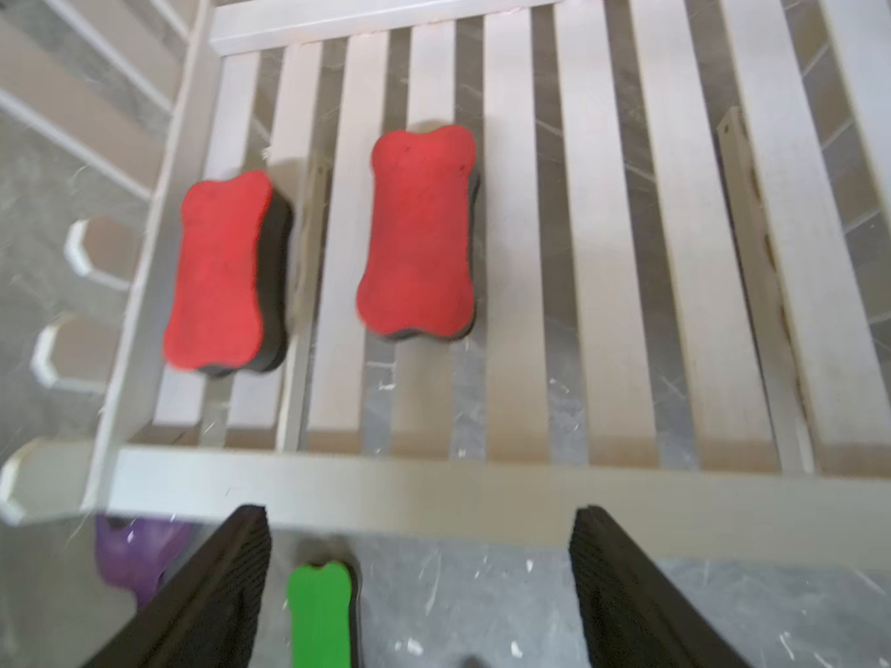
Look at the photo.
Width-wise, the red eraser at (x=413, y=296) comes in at 3 centimeters.
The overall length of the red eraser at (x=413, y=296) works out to 7 centimeters.
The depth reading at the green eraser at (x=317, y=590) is 24 centimeters.
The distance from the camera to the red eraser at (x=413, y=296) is 14 centimeters.
